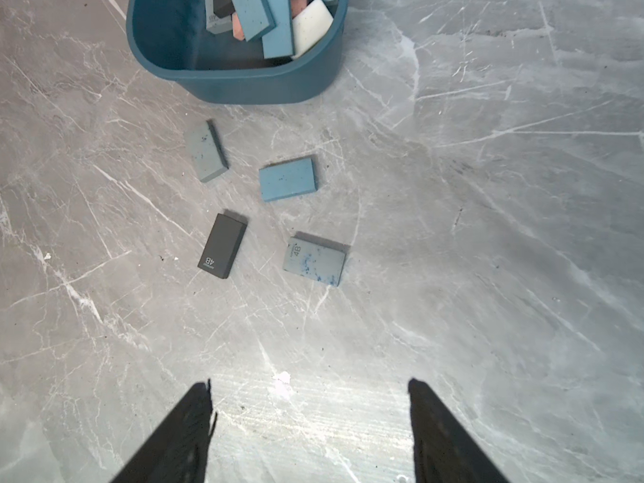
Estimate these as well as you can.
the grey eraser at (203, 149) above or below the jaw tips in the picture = Above.
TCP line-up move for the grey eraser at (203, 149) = 93 mm to the left, then 14 mm up.
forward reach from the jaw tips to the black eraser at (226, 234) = 163 mm.
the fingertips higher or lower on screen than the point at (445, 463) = Higher.
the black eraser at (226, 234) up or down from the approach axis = Down.
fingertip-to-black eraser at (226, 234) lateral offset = 69 mm to the left.
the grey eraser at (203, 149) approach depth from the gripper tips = 206 mm.
